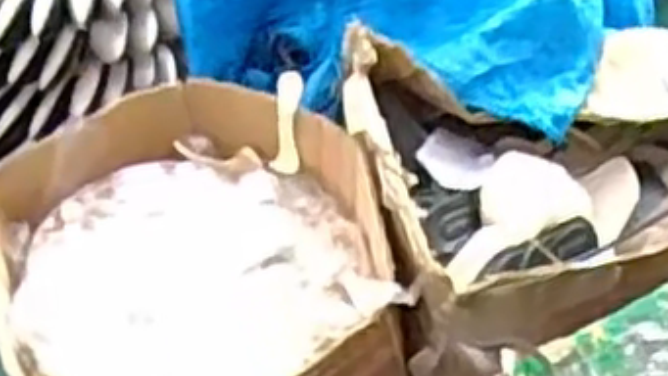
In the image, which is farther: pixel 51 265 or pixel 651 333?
pixel 51 265

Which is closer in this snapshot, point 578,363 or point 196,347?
point 578,363

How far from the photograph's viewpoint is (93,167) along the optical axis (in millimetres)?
1429

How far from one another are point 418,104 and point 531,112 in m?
0.14

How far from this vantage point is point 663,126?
1532 millimetres

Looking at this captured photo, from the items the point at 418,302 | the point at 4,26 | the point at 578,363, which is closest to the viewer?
the point at 578,363

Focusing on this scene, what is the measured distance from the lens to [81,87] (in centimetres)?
167.3

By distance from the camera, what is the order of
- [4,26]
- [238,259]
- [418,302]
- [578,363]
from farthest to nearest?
1. [4,26]
2. [238,259]
3. [418,302]
4. [578,363]

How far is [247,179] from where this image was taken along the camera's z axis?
1430 millimetres

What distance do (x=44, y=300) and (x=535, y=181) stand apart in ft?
1.82

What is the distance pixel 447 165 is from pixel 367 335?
0.951 feet

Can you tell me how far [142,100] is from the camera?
1.45 metres

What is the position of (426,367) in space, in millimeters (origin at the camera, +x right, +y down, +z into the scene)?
(89, 173, 1186)

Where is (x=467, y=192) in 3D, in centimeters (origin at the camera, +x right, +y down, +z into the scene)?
(14.7, 0.6, 135.4)

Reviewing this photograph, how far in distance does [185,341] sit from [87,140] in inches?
11.86

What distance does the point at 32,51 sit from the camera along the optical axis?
1602mm

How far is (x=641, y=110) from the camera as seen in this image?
1.52m

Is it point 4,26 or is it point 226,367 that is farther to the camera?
point 4,26

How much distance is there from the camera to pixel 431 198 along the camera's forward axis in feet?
4.46

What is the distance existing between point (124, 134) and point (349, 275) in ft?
1.05

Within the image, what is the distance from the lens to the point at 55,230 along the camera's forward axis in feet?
4.59

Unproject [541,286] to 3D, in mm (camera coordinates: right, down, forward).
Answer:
(187, 89, 1102)

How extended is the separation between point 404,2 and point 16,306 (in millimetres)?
600
